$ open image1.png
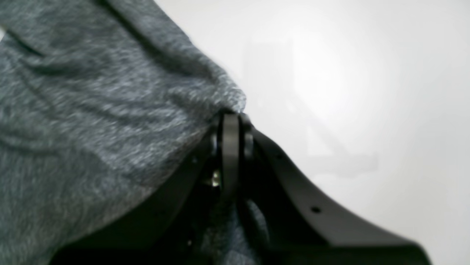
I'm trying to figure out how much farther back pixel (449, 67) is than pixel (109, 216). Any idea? approx. 3 centimeters
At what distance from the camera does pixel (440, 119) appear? approx. 15 centimeters
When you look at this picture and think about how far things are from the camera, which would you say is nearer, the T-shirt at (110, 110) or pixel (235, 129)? pixel (235, 129)
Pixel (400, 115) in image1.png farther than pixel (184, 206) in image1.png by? approx. 8 centimeters
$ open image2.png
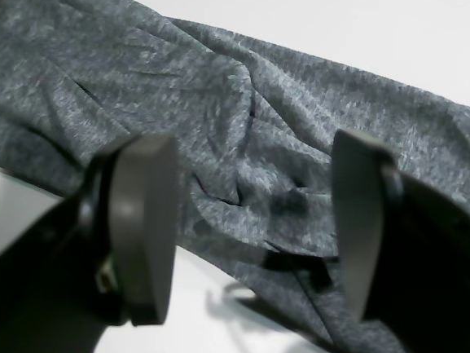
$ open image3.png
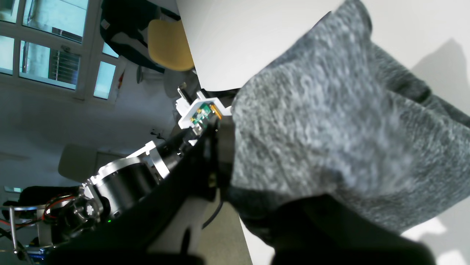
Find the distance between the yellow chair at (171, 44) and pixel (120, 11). approx. 81 centimeters
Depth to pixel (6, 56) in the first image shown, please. approx. 12 centimeters
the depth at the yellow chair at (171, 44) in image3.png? approx. 85 centimeters
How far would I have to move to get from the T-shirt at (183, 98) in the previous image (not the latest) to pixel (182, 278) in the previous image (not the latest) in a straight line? approx. 12 centimeters
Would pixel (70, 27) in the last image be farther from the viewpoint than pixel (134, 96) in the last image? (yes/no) no
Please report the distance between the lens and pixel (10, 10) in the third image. approx. 138 centimeters
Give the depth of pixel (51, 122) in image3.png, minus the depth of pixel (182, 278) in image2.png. 175 centimeters
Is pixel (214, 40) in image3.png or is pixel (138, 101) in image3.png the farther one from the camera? pixel (138, 101) in image3.png
